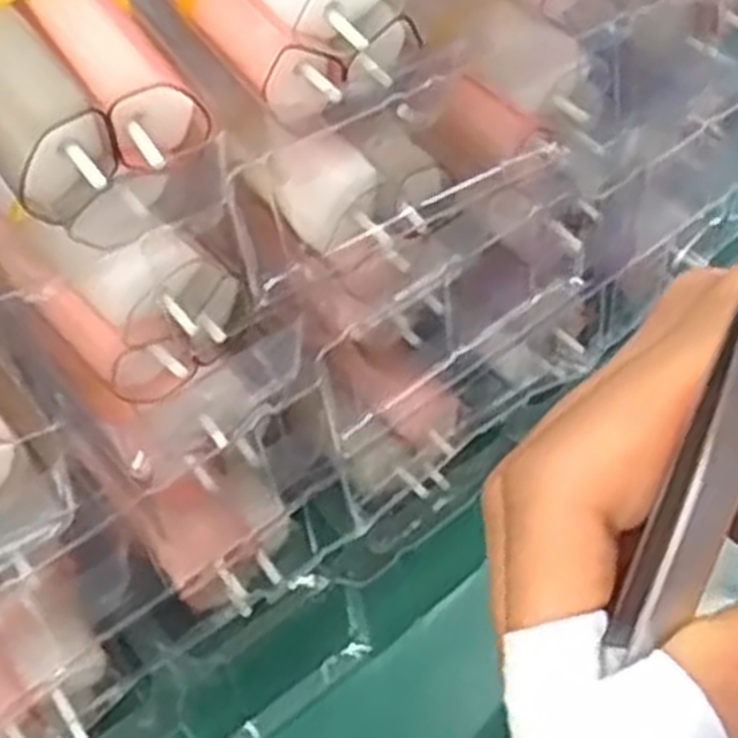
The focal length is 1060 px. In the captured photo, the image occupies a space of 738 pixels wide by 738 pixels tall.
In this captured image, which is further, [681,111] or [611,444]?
[681,111]

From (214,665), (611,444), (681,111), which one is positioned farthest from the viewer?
(681,111)

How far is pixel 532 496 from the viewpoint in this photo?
15.2cm

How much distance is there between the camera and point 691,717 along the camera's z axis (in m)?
0.148

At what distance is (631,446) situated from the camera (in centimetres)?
14.8

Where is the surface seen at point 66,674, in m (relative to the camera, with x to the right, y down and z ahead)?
(-0.064, 0.064, 0.231)

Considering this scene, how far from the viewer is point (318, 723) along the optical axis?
26.1 centimetres

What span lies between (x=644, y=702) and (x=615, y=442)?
1.44 inches

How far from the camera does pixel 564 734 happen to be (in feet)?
0.505

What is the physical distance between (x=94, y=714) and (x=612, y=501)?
0.436ft

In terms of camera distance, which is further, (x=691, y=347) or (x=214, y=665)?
(x=214, y=665)

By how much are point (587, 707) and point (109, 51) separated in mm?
132

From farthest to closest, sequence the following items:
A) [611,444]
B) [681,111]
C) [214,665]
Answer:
[681,111] > [214,665] > [611,444]

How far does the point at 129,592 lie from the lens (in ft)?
0.787

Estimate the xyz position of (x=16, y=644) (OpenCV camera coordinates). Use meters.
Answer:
(-0.074, 0.058, 0.230)

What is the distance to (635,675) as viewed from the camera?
153mm

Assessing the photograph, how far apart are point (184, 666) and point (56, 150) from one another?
0.384 feet

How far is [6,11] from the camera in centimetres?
18.6

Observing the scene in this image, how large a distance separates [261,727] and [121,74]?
15.5 cm

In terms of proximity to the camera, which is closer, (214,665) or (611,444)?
(611,444)

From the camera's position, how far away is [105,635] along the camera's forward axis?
0.774 feet

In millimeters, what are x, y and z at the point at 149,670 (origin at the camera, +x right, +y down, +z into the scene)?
(-47, 64, 235)

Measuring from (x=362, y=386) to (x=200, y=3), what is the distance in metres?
0.107
